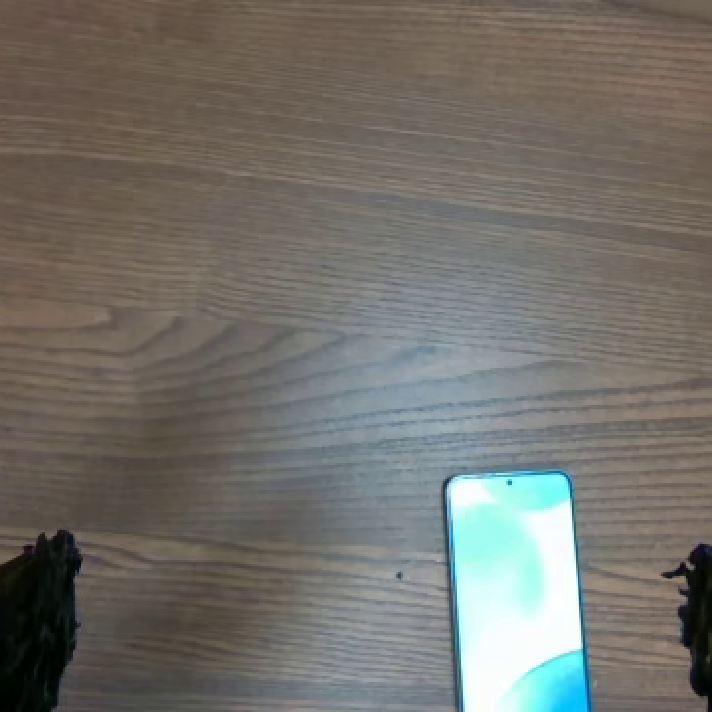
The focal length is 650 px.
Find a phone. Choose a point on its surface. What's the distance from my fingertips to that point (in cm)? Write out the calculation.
Where the fingertips would meet: pixel (380, 585), depth ≈ 9.5 cm
Phone: pixel (511, 507), depth ≈ 36.9 cm
Forward = object depth - fingertip depth = 36.9 - 9.5 = 27.4 cm
Right of the fingertips ≈ 7.2 cm
Down from the fingertips ≈ 5.2 cm
Straight-line distance = sqrt(forward^2 + right^2 + down^2) = sqrt(27.4^2 + 7.2^2 + 5.2^2) = 28.8 cm
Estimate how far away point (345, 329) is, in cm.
38.0
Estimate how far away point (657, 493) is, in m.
0.39
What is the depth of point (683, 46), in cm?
44.6
